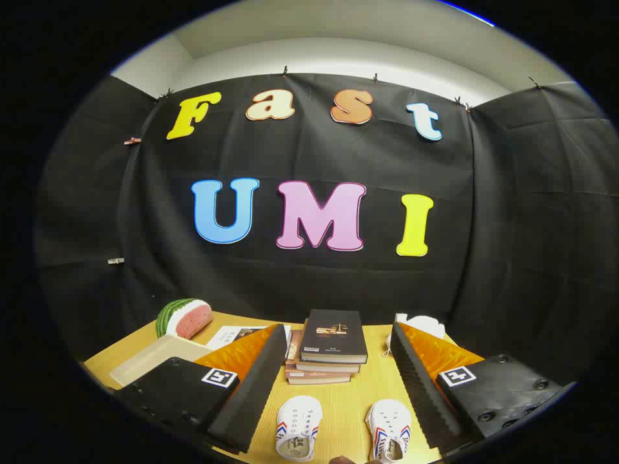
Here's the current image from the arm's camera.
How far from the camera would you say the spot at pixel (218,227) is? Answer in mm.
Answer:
933 millimeters
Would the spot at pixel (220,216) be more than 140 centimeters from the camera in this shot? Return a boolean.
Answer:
false
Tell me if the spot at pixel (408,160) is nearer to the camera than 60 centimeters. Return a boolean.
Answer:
false
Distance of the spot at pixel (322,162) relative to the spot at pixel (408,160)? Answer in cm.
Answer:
41.9 centimeters
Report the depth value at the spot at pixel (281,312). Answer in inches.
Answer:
36.8 inches
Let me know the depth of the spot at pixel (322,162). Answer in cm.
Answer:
90.4 centimeters
